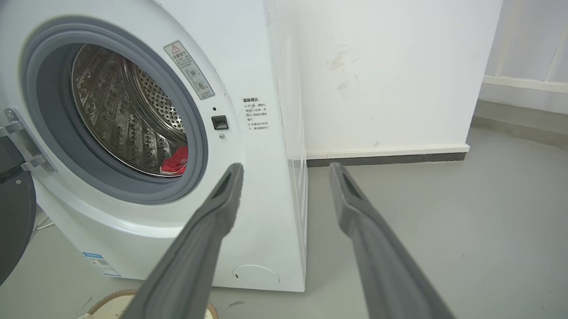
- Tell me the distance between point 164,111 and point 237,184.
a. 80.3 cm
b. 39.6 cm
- a
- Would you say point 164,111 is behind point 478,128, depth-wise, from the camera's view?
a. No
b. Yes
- a
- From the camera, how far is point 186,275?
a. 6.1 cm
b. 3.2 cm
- a
